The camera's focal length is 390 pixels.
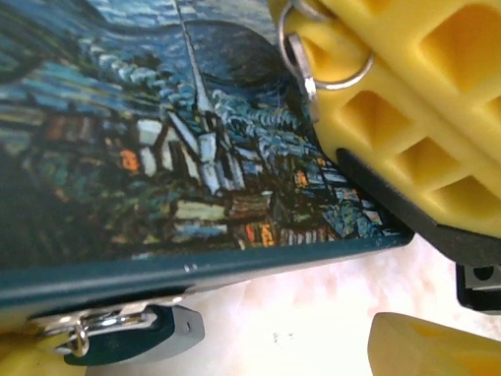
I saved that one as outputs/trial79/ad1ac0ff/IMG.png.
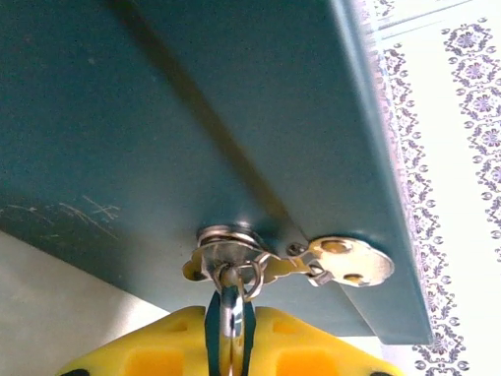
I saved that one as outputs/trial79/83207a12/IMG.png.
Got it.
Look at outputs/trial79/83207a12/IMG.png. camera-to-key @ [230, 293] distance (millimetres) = 71
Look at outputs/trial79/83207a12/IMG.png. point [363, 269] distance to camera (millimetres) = 78
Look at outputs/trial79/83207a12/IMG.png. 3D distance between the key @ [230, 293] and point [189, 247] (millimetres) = 16
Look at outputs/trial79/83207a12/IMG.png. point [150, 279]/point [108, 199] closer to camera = point [108, 199]
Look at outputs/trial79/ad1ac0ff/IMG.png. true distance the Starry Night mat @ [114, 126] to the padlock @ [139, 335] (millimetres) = 48
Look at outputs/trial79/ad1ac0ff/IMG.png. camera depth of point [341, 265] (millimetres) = 217
